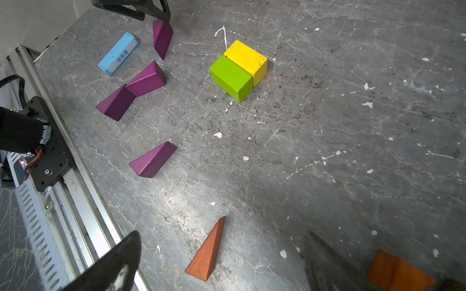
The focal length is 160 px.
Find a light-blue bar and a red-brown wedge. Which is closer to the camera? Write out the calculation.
Light-blue bar: at (118, 54), depth: about 31.3 cm
Red-brown wedge: at (208, 251), depth: about 17.5 cm
Compare the depths: 17.5 < 31.3
Closer to the camera: red-brown wedge
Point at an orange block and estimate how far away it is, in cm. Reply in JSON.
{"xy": [398, 274], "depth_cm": 13.9}
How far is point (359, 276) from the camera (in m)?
0.061
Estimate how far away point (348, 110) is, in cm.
21.3
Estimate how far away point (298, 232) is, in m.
0.188
